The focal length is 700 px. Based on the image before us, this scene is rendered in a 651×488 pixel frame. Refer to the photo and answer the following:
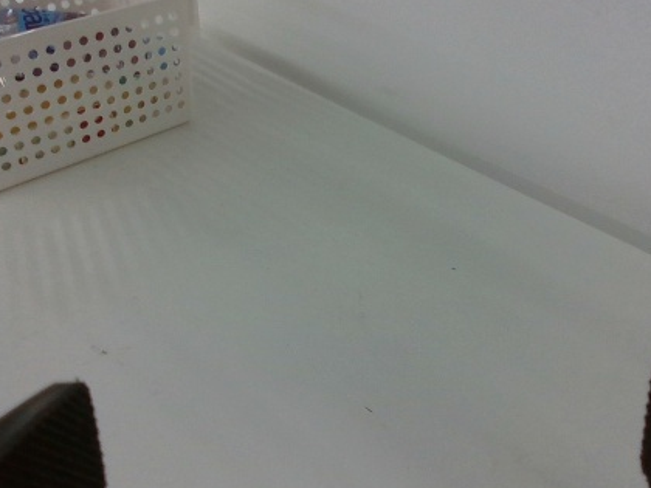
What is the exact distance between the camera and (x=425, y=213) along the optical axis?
66.0cm

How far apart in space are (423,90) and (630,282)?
31.3cm

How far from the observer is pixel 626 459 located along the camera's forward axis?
0.460 metres

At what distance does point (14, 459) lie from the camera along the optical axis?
3.87 inches

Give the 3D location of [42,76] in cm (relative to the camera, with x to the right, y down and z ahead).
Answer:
(-24.5, -14.5, 61.7)

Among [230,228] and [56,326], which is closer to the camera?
[56,326]

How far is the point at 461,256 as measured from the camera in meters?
0.614

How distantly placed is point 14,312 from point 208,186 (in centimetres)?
21.3

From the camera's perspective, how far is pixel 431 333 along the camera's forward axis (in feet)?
1.767

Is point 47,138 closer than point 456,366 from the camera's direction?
No

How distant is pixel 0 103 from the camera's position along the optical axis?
60.2cm

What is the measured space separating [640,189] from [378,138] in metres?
0.266

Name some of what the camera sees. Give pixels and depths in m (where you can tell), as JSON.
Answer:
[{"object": "blue-labelled bottle", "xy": [22, 22]}, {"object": "perforated dustbin", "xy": [84, 87], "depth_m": 0.653}, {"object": "plain white table", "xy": [363, 282], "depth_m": 0.580}]

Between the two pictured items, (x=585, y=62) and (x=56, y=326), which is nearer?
(x=56, y=326)

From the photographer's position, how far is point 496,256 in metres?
0.617

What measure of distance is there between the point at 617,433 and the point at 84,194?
49.2 cm

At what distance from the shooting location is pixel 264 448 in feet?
1.485

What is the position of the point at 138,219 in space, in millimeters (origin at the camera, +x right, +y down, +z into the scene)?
(-167, -22, 631)
